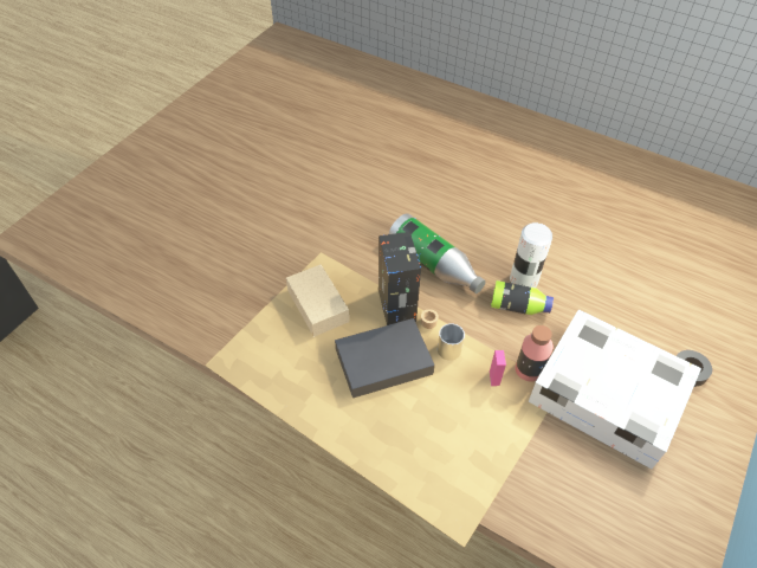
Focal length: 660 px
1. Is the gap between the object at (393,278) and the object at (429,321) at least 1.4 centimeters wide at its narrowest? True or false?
false
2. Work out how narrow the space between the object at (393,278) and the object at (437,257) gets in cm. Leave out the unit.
4.4
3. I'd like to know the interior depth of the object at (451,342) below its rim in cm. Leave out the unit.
4.7
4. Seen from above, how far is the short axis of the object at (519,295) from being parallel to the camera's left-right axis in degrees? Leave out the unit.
77
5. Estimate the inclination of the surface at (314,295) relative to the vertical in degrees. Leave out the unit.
90
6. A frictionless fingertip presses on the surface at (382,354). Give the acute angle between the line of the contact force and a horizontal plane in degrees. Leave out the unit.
90
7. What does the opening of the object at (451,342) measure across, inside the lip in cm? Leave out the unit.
4.0
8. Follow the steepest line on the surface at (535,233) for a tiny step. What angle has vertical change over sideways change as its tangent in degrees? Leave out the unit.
1
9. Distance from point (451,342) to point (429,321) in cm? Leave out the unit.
5.2
